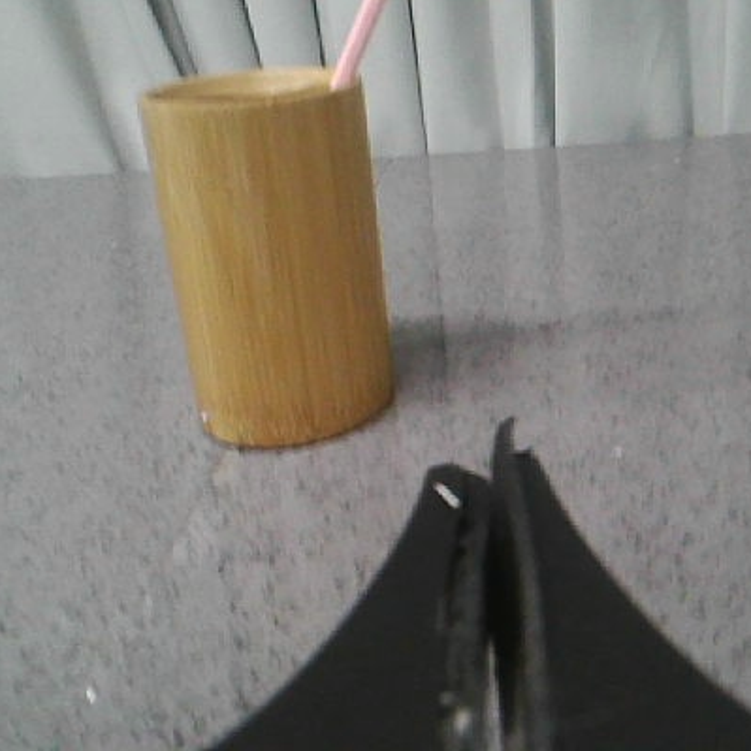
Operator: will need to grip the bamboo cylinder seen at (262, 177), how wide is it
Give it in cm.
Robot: Approx. 7.7 cm.
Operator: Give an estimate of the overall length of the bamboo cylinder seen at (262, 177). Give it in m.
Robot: Approx. 0.152 m.
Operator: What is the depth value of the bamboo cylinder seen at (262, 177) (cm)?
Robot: Approx. 31.8 cm.
